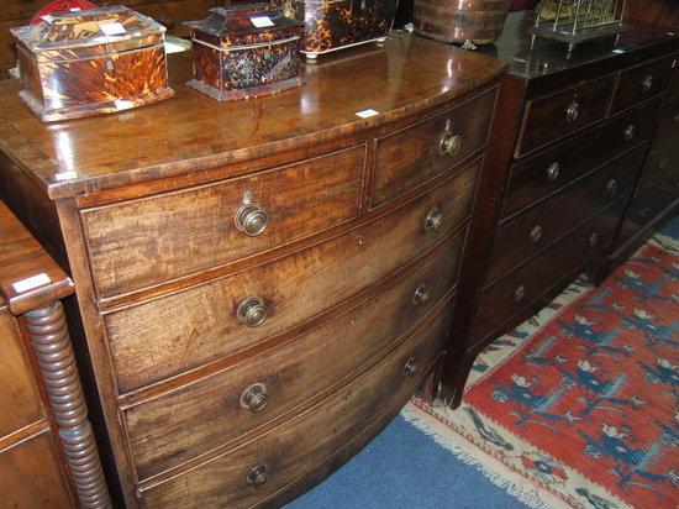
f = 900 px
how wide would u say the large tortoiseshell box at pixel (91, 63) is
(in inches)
10.0 inches
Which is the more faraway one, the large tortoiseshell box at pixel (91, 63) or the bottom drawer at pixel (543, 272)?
The bottom drawer
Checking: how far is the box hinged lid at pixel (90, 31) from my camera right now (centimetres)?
158.2 centimetres
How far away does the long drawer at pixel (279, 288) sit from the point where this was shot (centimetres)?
174.6 centimetres
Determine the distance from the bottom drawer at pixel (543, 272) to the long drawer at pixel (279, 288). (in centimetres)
129.8 centimetres
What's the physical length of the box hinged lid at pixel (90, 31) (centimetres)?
26.8 centimetres
